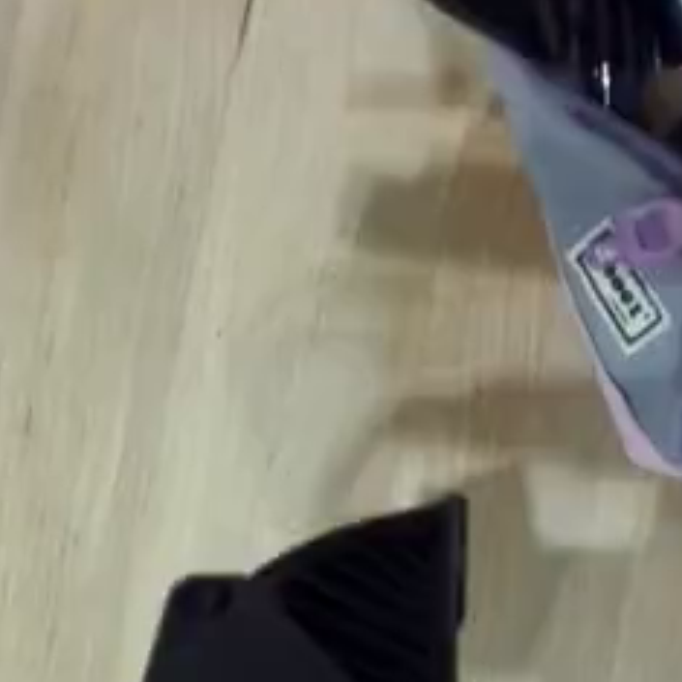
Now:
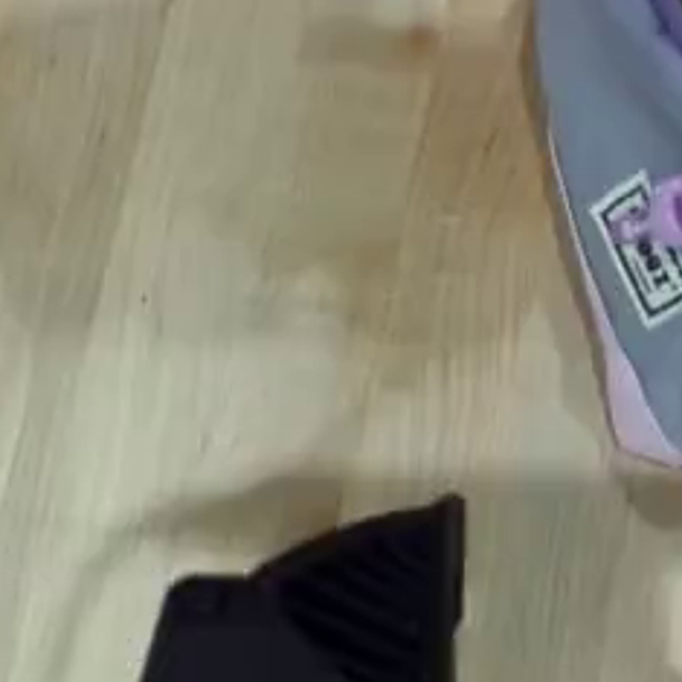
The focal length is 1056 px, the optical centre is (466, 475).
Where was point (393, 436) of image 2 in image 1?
[430, 451]
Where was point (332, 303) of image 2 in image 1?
[376, 333]
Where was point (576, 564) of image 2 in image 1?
[593, 565]
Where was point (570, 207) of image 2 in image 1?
[576, 247]
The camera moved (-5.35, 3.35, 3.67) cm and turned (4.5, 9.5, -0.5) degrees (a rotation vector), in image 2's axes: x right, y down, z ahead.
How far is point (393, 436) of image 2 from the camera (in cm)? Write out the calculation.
Match in image 1: (430, 451)
Lens distortion: small
Corrected for the turn = (430, 451) rotated by (-4.5, -9.5, 0.5) degrees = (252, 533)
Parallax in x = 252 - 393 = -141 px
Pixels from centre = 252 - 466 = -214 px
Depth = (focal length × move right - pixels from centre × move ahead) / parallax = (1056 × (-5.35) - (-214) × 3.67) / (-141) = (-5649.6 - (-785.38)) / (-141) = -4864.22 / (-141) = 34.5 cm
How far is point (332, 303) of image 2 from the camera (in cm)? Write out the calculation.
Match in image 1: (376, 333)
Lens distortion: small
Corrected for the turn = (376, 333) rotated by (-4.5, -9.5, 0.5) degrees = (198, 413)
Parallax in x = 198 - 332 = -134 px
Pixels from centre = 198 - 466 = -268 px
Depth = (focal length × move right - pixels from centre × move ahead) / parallax = (1056 × (-5.35) - (-268) × 3.67) / (-134) = (-5649.6 - (-983.56)) / (-134) = -4666.04 / (-134) = 34.8 cm
